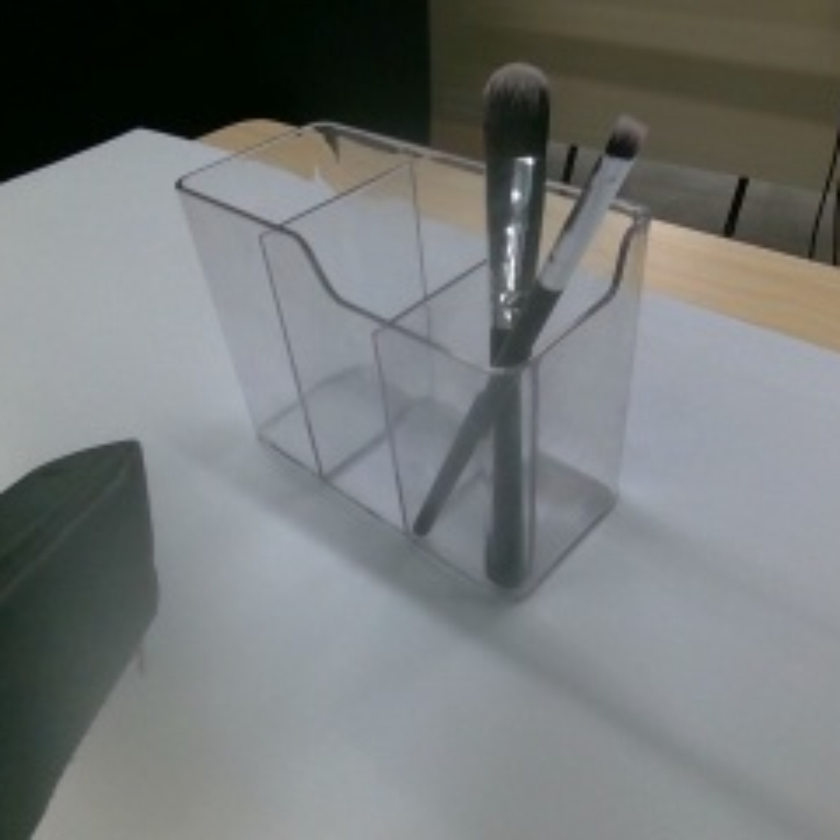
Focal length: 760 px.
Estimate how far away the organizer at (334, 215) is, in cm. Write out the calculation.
Physical size: about 13.1 cm
Opposite edges: (215, 301), (623, 414)
Size in the image = sqrt((623 - 215)^2 + (414 - 301)^2) = 423 px
Depth = focal length * physical size / size in the image = 760 * 13.1 / 423 = 23.5 cm
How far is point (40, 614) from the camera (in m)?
0.066
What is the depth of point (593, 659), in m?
0.205
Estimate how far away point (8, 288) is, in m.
0.394
